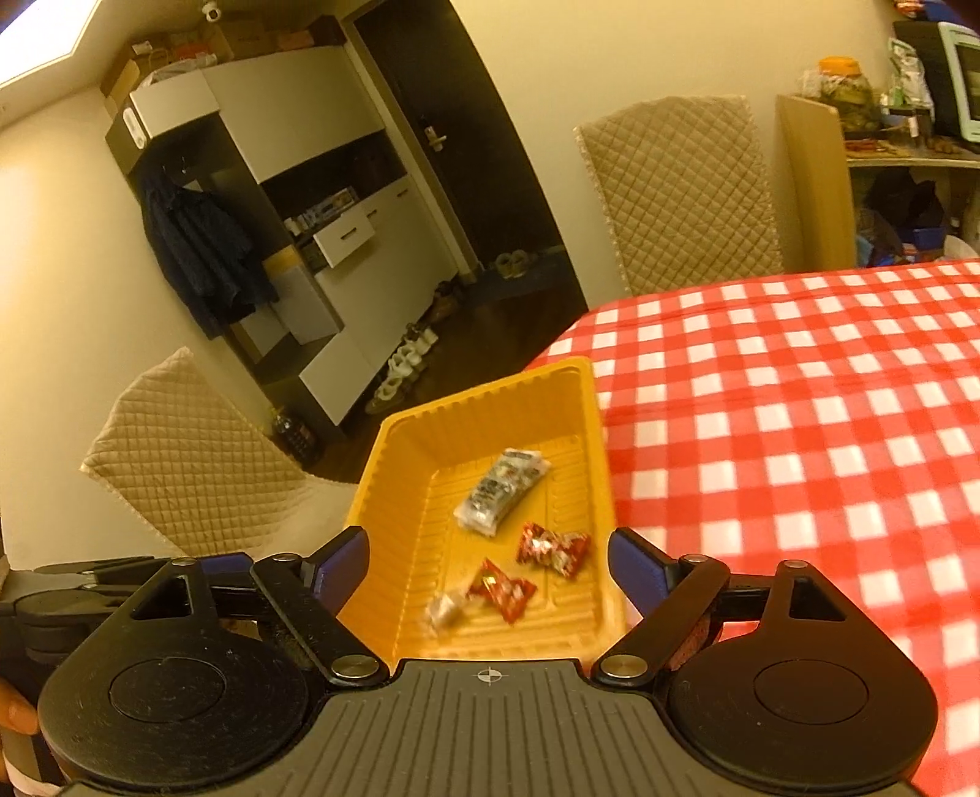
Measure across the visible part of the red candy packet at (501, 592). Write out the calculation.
Actual size ≈ 4.2 cm
Endpoints: (475, 578), (526, 606)
Size in pixels = √((526 − 475)² + (606 − 578)²) = 58 px
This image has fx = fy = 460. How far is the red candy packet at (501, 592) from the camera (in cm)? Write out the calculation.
Distance = focal length × actual size / size in pixels = 460 × 4.2 / 58 = 33.3 cm
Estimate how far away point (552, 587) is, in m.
0.317
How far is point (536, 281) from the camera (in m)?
2.722
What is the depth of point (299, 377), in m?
1.972
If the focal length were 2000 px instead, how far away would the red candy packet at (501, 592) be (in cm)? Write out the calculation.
Distance = focal length × actual size / size in pixels = 2000 × 4.2 / 58 = 144.8 cm
